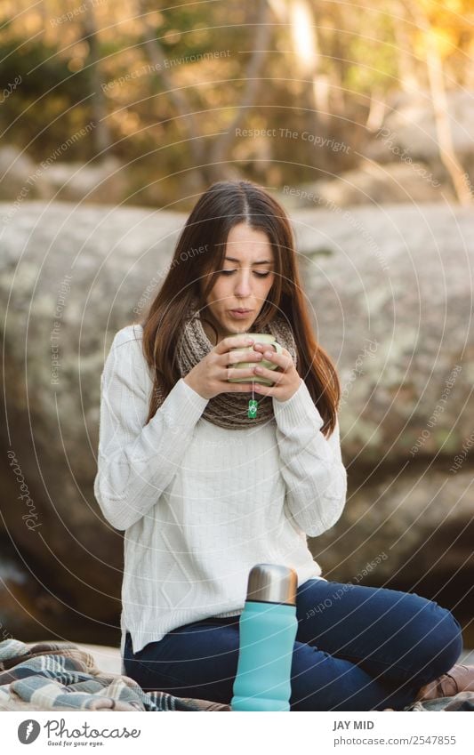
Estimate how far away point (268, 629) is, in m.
4.02
